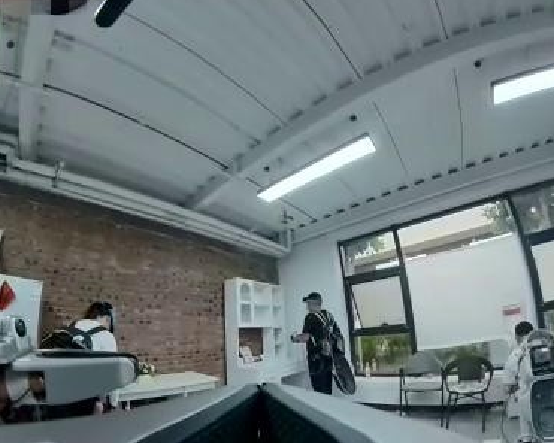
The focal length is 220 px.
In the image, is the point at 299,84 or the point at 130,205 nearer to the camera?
the point at 299,84

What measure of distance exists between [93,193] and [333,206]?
3028 millimetres

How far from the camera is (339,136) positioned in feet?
7.10

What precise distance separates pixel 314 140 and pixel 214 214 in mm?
1773

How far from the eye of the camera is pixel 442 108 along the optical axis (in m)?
1.79

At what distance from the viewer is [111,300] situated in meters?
1.81

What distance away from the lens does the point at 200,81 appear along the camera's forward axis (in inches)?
61.17

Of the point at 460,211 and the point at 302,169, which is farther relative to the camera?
the point at 460,211

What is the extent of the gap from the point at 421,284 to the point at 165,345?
3370 mm

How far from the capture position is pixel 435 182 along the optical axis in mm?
2724

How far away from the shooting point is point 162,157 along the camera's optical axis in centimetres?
217.0

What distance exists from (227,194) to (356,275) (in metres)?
2.28

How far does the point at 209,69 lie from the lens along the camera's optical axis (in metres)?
1.48

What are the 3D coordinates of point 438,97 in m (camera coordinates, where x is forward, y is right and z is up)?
(1.708, 1.380, 1.131)

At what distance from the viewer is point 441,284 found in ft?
8.53

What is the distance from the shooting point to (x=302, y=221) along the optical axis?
3.75 metres

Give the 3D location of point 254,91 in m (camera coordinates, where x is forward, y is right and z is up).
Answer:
(1.701, -0.159, 1.014)

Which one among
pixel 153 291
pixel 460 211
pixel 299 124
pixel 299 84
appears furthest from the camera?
pixel 460 211

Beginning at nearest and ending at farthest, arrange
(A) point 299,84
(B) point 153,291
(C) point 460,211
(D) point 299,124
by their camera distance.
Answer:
(A) point 299,84 → (D) point 299,124 → (B) point 153,291 → (C) point 460,211

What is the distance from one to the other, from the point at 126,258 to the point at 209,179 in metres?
1.29

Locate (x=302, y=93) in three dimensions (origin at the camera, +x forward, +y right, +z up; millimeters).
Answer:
(1748, 205, 1021)

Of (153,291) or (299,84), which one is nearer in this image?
(299,84)

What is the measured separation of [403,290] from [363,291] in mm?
619
